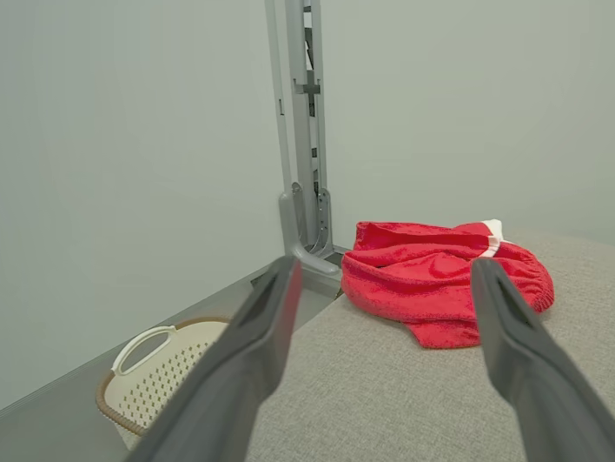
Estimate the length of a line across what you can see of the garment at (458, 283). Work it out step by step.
Physical size ≈ 19.0 cm
Opposite edges: (340, 286), (552, 282)
Size in pixels = √((552 − 340)² + (286 − 282)²) = 212 px
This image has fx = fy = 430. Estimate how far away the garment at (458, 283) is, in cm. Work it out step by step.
Depth = focal length × physical size ÷ size in pixels = 430 × 19.0 ÷ 212 = 38.5 cm
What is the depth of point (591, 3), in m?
0.683
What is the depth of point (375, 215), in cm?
106.2
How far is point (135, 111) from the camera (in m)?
0.714
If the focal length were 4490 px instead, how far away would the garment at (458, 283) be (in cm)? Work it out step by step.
Depth = focal length × physical size ÷ size in pixels = 4490 × 19.0 ÷ 212 = 402.4 cm
